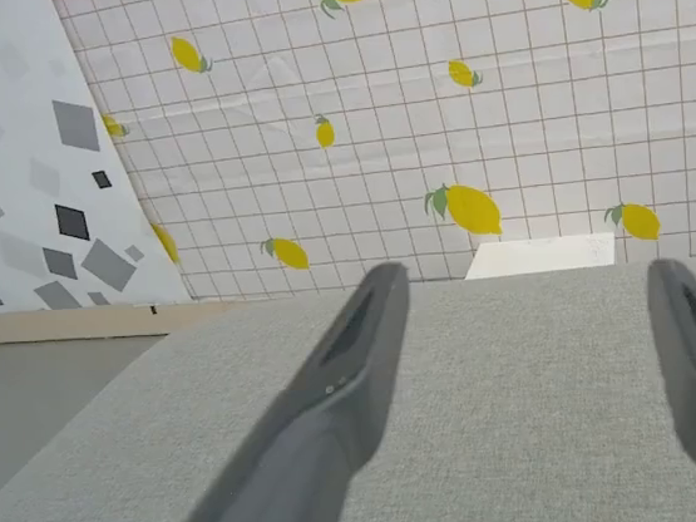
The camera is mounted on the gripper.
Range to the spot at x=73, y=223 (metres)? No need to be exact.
1.29
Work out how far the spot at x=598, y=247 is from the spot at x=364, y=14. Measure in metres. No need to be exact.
0.48
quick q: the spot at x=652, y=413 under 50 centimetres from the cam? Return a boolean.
True
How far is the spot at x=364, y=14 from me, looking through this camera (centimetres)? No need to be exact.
89
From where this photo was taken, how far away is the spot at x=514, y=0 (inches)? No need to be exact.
32
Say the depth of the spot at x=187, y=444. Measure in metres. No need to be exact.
0.39
